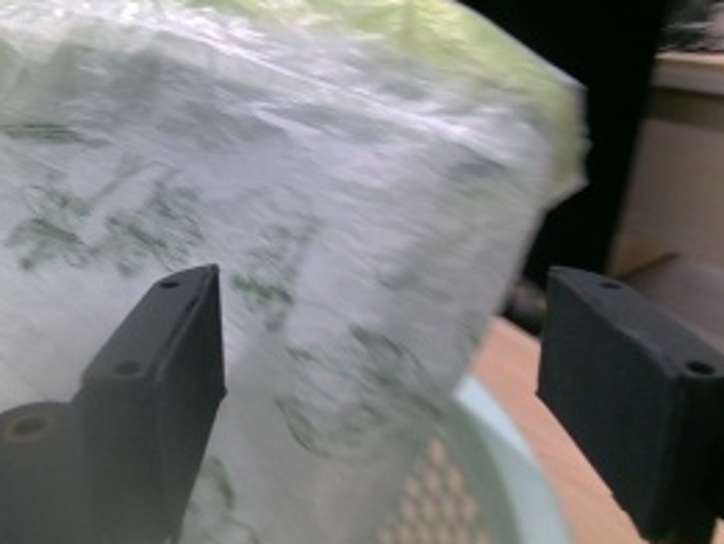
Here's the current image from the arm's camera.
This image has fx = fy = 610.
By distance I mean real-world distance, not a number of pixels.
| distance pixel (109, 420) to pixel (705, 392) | 67 millimeters. |
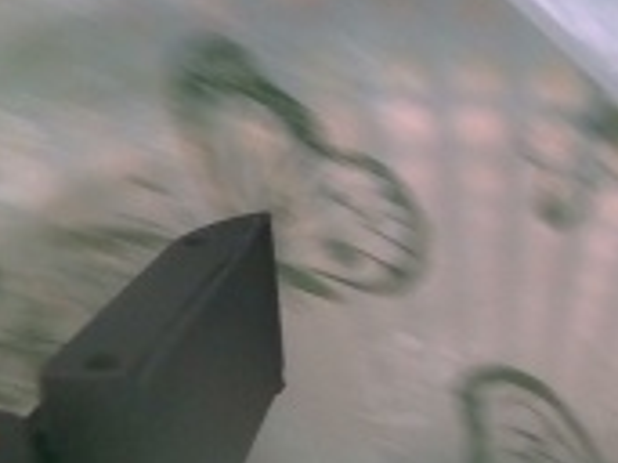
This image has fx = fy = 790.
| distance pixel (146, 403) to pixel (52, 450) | 8 millimeters. |
